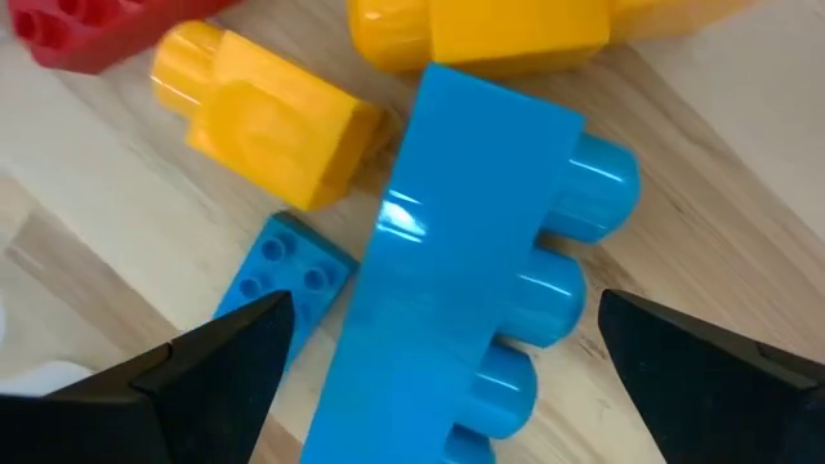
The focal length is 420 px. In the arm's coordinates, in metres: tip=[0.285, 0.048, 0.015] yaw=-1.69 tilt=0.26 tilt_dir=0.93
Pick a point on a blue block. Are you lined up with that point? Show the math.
Blue block: at (445, 297)
Going straight down, the gripper lands at: (453, 308)
Offset right in the picture ≈ -0.001 m
Offset up in the picture ≈ 0.004 m
Picture right, in the arm's axes = (cos(yaw), sin(yaw)) = (cos(-1.69), sin(-1.69)) = (-0.119, -0.993)
Picture up, in the arm's axes = (-sin(yaw), cos(yaw)) = (0.993, -0.119)
Move = offset right × picture right + offset up × picture up = -0.001 × (-0.119, -0.993) + 0.004 × (0.993, -0.119) = (0.004, 0.001) m
Target = tip + move = (0.285, 0.048) + (0.004, 0.001) = (0.289, 0.049) m
Length of the move = √(0.004² + 0.001²) = 0.004 m
Lined up (within 0.02 m)? 0.004 < 0.02, so yes
